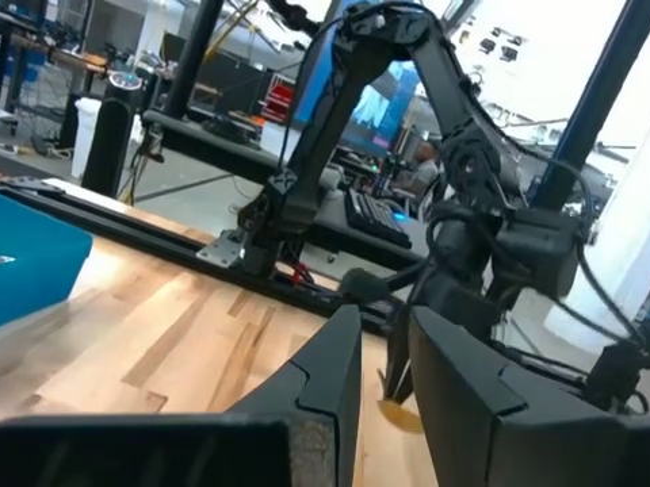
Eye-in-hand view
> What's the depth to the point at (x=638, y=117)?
3883 millimetres
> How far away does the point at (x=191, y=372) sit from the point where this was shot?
422 millimetres
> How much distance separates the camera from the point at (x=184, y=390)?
393 millimetres
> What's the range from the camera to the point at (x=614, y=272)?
3871 millimetres
